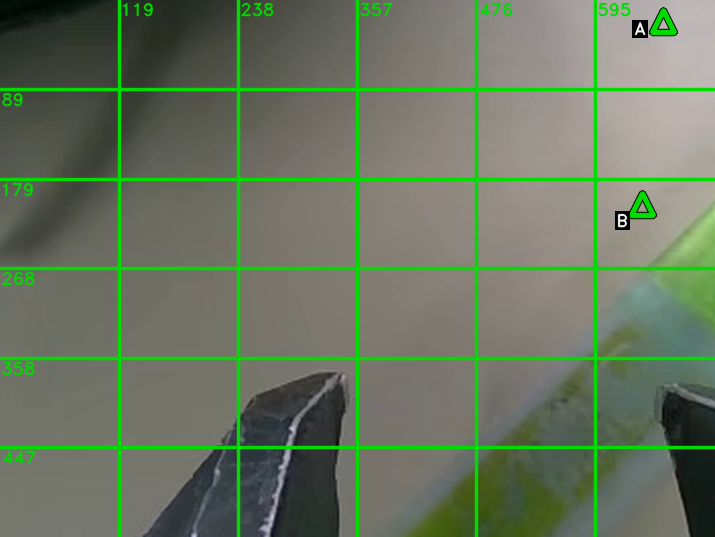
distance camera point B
about 5.7in
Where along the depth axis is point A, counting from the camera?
about 6.3in
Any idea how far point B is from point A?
about 1.7in
